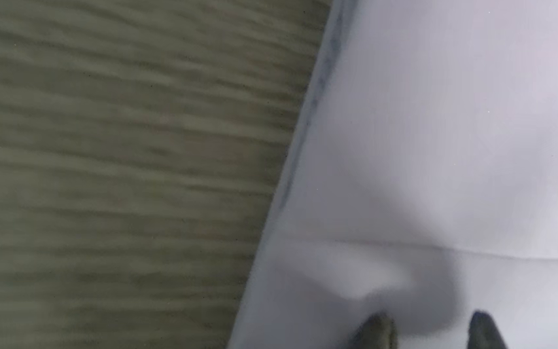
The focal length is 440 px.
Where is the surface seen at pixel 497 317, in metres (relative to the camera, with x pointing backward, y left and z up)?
(-0.106, -0.054, -0.034)

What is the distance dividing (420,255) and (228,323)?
0.134 ft

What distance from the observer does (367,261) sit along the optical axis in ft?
0.327

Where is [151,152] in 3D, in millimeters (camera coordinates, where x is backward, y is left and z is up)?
(-89, 21, 4)

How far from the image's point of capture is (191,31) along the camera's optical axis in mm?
86

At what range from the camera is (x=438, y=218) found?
0.098 meters

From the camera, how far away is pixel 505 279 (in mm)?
103

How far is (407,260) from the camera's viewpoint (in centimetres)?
10.1

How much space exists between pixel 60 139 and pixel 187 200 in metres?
0.021

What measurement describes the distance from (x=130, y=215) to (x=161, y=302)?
0.016 metres

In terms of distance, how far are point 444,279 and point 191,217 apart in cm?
5.7

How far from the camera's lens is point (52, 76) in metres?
0.084

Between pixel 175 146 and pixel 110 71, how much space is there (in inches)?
0.61

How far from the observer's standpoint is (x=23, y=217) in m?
0.088

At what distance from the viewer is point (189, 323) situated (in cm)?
9.7

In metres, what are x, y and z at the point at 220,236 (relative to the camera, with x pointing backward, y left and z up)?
(-0.095, 0.009, -0.010)

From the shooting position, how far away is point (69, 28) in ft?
0.271
